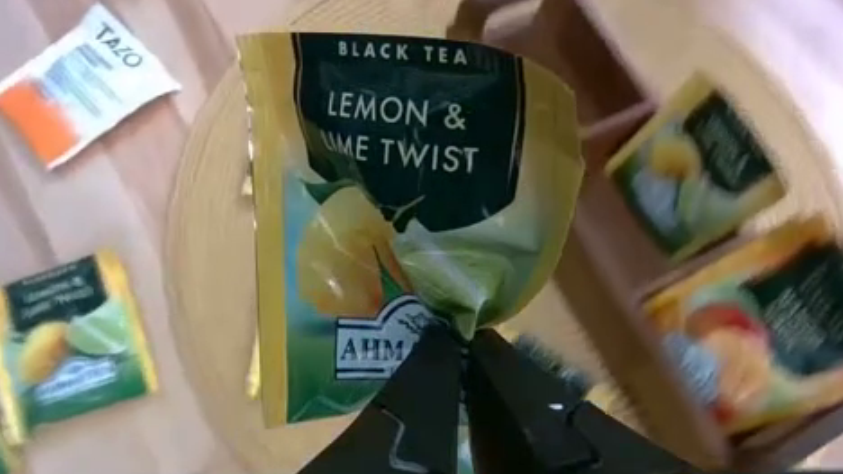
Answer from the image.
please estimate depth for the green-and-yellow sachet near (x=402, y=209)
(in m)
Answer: Roughly 0.102 m
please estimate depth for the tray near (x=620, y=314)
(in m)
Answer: Roughly 0.256 m
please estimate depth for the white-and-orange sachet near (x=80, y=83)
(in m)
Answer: Roughly 0.316 m
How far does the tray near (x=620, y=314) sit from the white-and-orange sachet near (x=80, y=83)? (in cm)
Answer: Roughly 30.3 cm
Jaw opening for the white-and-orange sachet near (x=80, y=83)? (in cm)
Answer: Roughly 8.2 cm
